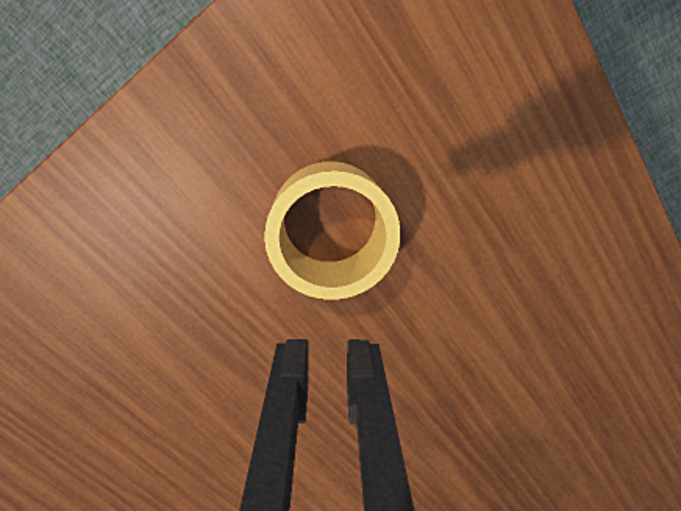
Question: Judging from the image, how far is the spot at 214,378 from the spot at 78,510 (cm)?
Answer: I'd say 24.6 cm.

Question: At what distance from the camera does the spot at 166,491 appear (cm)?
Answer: 40.7 cm from the camera.

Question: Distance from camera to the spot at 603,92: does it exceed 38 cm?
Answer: no

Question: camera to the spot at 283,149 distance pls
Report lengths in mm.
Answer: It's roughly 277 mm from the lens.

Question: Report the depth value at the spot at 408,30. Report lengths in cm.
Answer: Approximately 25.3 cm.

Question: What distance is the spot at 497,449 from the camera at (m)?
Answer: Looks like 0.414 m.

